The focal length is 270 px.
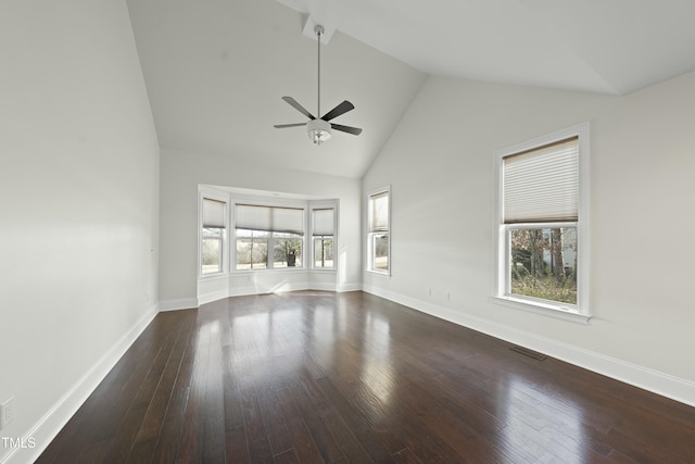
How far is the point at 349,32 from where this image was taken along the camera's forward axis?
349 cm

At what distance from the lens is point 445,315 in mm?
4277

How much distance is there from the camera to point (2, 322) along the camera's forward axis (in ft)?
4.53

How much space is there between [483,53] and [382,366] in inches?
138

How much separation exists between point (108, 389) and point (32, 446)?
777mm

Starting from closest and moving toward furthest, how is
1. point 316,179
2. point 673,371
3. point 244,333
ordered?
point 673,371
point 244,333
point 316,179

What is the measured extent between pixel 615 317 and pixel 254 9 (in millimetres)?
5060

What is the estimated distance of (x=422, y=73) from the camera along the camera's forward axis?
14.8 feet

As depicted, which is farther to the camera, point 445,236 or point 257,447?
point 445,236

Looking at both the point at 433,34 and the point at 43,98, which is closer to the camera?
the point at 43,98

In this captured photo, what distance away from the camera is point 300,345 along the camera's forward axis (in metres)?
3.26

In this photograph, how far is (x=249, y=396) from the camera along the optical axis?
2.21m

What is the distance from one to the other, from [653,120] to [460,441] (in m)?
3.09

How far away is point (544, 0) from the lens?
6.14 ft

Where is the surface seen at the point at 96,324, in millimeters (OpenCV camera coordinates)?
(-2266, 832, 2420)

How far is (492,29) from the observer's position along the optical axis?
8.09 feet

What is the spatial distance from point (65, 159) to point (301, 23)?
296cm

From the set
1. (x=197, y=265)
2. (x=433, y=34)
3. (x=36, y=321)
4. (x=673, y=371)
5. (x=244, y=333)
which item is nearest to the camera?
(x=36, y=321)

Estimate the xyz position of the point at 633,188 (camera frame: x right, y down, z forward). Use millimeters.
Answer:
(2594, -394, 2434)

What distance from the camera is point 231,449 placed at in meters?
1.65

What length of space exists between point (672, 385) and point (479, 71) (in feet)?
12.0

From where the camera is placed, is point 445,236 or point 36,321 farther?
point 445,236

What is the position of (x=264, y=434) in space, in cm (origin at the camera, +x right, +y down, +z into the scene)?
(-55, 134, 178)
